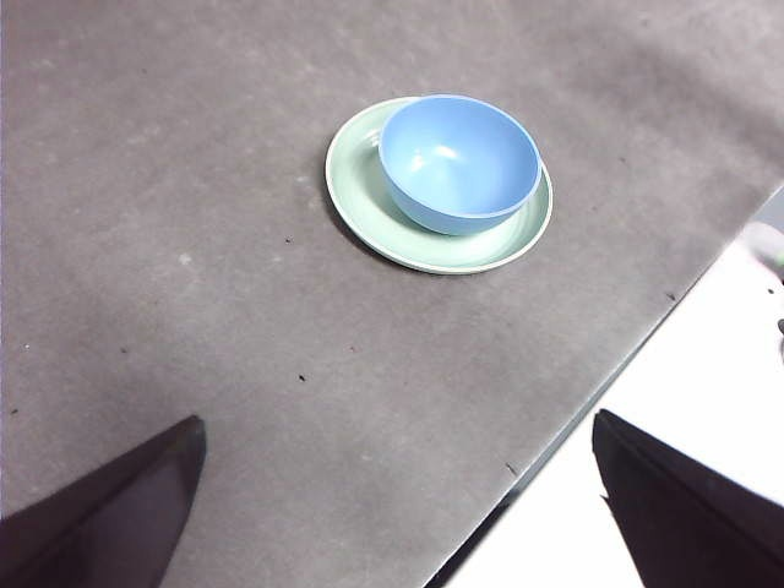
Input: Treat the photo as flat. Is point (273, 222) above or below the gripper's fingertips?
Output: Above.
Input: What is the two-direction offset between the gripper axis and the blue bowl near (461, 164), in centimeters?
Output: 5.4cm right, 0.4cm up.
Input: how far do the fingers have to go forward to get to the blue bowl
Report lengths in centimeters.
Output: 41.8cm.
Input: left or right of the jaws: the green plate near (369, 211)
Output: Left.
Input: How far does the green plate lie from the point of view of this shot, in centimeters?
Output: 47.5cm.
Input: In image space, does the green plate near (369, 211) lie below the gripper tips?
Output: No.
